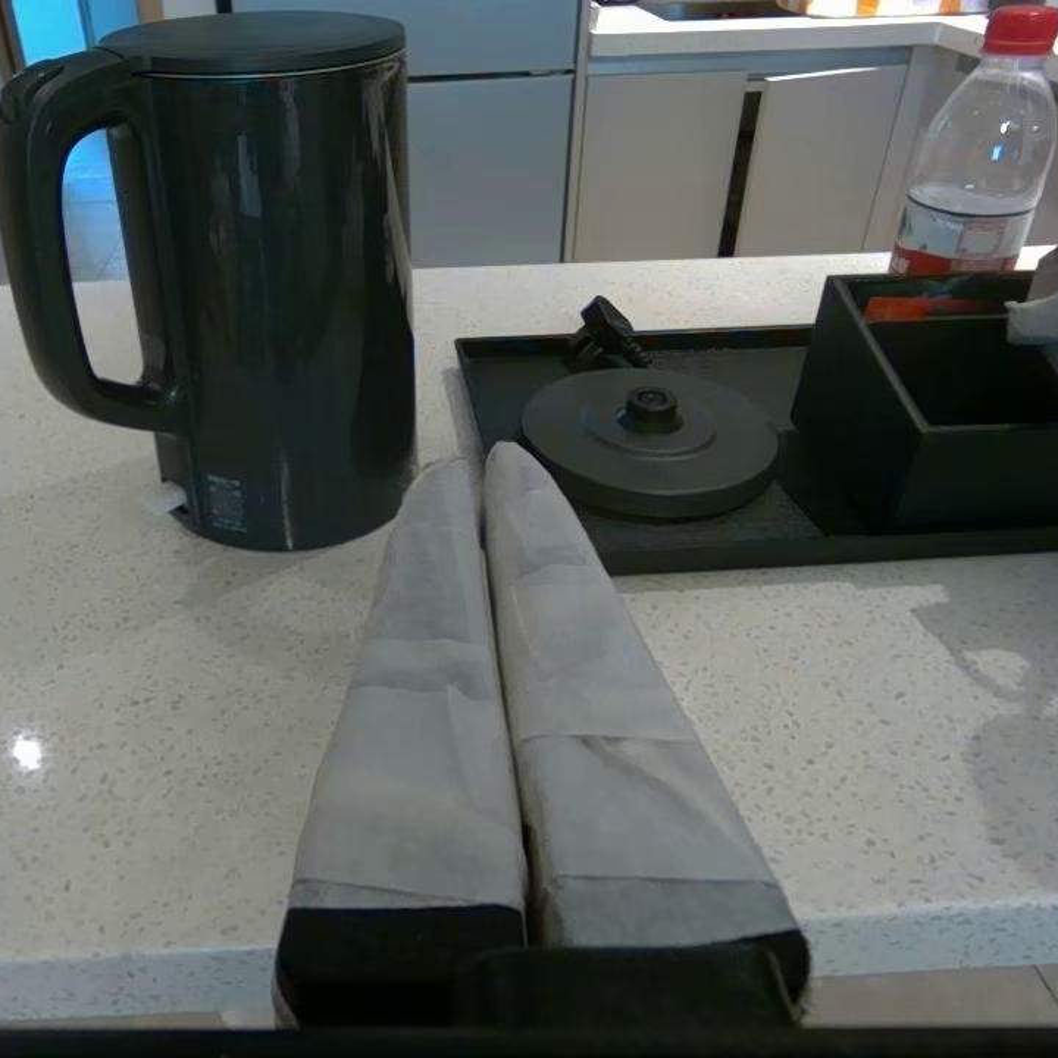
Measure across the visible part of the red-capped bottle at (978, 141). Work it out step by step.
True size: about 6.5 cm
Edges: (928, 125), (1051, 165)
Apparent size = sqrt((1051 - 928)^2 + (165 - 125)^2) = 129 px
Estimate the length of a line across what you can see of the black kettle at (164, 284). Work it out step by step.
True size: about 17.5 cm
Edges: (10, 289), (411, 278)
Apparent size = sqrt((411 - 10)^2 + (289 - 278)^2) = 401 px
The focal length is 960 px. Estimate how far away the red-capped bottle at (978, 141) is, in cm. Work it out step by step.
Depth = focal length * true size / apparent size = 960 * 6.5 / 129 = 48.4 cm
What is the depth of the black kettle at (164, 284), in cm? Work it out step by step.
Depth = focal length * true size / apparent size = 960 * 17.5 / 401 = 41.9 cm
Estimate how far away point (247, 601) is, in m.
0.45
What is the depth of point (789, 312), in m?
0.70
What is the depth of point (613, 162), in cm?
190.0
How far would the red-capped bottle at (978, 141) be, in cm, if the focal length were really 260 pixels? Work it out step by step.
Depth = focal length * true size / apparent size = 260 * 6.5 / 129 = 13.1 cm
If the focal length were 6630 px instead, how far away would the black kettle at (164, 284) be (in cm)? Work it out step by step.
Depth = focal length * true size / apparent size = 6630 * 17.5 / 401 = 289.3 cm
